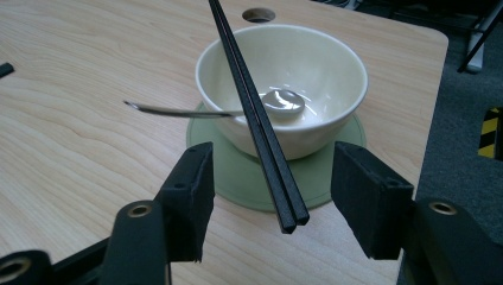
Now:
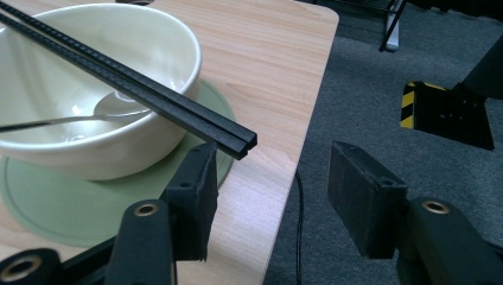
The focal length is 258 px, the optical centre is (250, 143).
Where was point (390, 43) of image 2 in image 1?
[472, 64]
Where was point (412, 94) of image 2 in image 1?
[495, 121]
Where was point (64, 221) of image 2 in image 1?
[239, 188]
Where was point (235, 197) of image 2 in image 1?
hidden
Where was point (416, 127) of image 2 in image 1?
[498, 157]
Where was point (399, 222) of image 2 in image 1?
on the gripper
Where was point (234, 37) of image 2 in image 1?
hidden
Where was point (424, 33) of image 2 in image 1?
out of view
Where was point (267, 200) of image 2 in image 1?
hidden
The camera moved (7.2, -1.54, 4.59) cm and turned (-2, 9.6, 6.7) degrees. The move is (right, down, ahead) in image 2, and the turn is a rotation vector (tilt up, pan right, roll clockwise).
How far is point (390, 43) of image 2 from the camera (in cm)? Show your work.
Match in image 1: (472, 64)
Lens distortion: small
With the camera's turn undone = (472, 64) rotated by (2, -9.6, -6.7) degrees = (398, 43)
Parallax in x = 398 - 390 = 8 px, too small to triangulate
Depth by eye: about 141.4 cm
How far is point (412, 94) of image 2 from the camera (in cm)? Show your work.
Match in image 1: (495, 121)
Lens distortion: small
With the camera's turn undone = (495, 121) rotated by (2, -9.6, -6.7) degrees = (420, 93)
Parallax in x = 420 - 412 = 8 px, too small to triangulate
Depth by eye: about 122.7 cm
